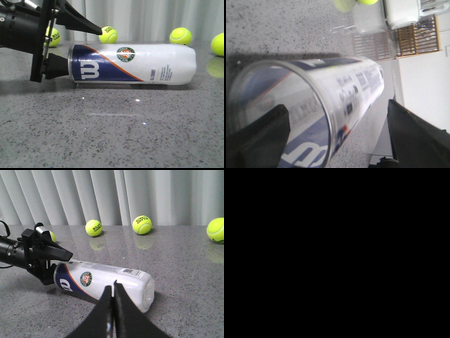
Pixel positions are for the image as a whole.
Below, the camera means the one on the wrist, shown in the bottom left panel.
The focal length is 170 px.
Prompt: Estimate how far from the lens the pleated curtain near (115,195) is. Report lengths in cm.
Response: 72.9 cm.

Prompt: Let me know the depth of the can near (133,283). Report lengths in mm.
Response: 285 mm.

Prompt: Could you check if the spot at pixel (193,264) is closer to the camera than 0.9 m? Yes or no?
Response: Yes.

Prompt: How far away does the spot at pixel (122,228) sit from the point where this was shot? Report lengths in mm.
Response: 737 mm.

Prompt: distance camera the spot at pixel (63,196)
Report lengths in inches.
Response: 34.0 in.

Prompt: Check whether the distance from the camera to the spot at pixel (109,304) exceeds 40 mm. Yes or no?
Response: Yes.

